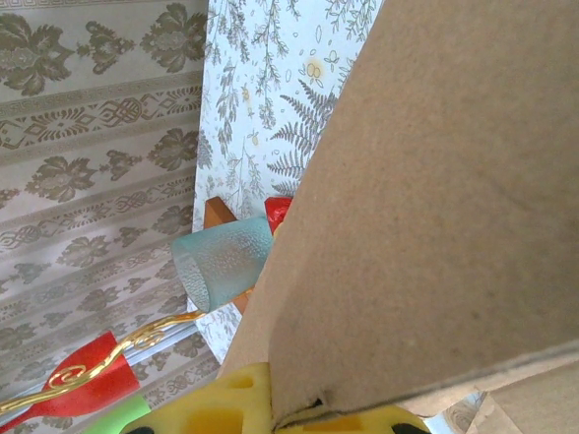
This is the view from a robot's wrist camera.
Which of the gripper's sides, right or left, faces away from the pale blue-green cup from the wrist camera's view? Answer: Right.
Would the cardboard seen at column 419, row 276 appear on the left or right if this photo were shown unmirrored? Answer: Right.
Were the pale blue-green cup dragged directly toward the gripper, would it drift left or right in this view? Answer: Right.
If this image were displayed mirrored, would the part of the cardboard seen at column 419, row 276 show up on the left or right half? Answer: Left.
